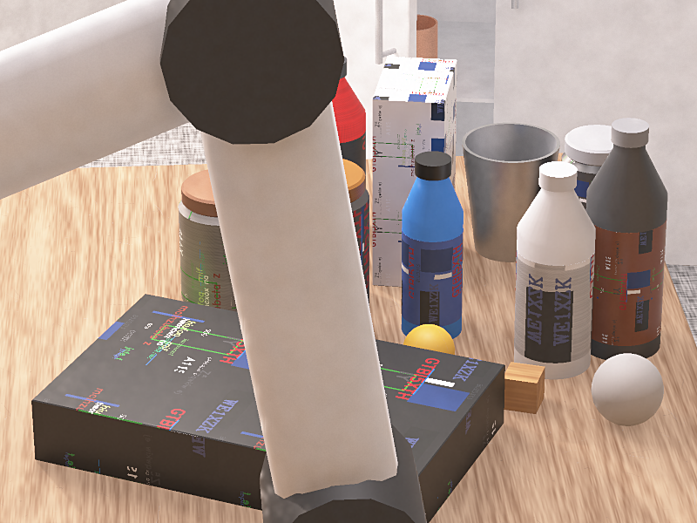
Input: depth from camera for the cup at x=504, y=181
Output: 7.9 feet.
Input: depth from camera for the bottle at x=555, y=277
Output: 7.3 feet.
Input: depth from camera for the ball at x=627, y=390
Output: 7.1 feet.
Input: depth from camera for pixel x=693, y=319
Output: 13.4 feet.
Input: depth from camera for pixel x=628, y=207
Output: 7.3 feet.
Input: depth from camera for pixel x=164, y=391
Output: 7.0 feet.
Input: For this image, determine the depth of pixel x=605, y=136.
Output: 7.9 feet.
